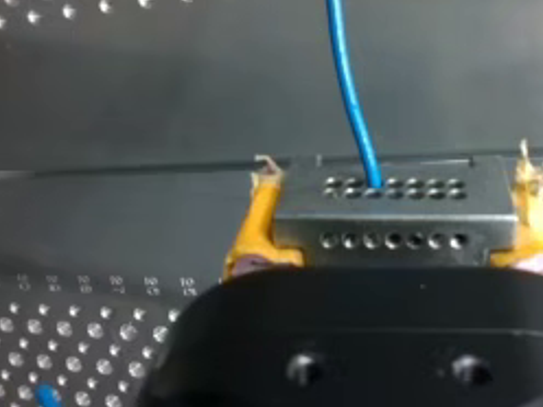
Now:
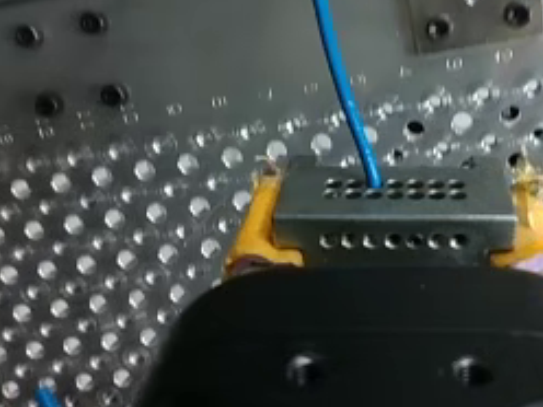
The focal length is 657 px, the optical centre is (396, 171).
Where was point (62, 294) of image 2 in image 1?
out of view
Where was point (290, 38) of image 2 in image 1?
out of view
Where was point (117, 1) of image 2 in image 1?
out of view
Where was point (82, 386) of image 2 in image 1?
out of view
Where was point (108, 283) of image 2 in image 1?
out of view
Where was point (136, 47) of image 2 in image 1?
out of view
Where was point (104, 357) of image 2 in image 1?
out of view
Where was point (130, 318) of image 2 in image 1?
out of view
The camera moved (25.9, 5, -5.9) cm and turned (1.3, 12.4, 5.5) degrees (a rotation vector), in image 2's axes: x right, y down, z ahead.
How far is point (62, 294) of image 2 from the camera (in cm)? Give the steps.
Same point in image 1: out of view, so can't triangulate
Estimated depth ≈ 31.5 cm
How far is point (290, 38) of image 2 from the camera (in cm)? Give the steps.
Same point in image 1: out of view, so can't triangulate
Estimated depth ≈ 27.9 cm
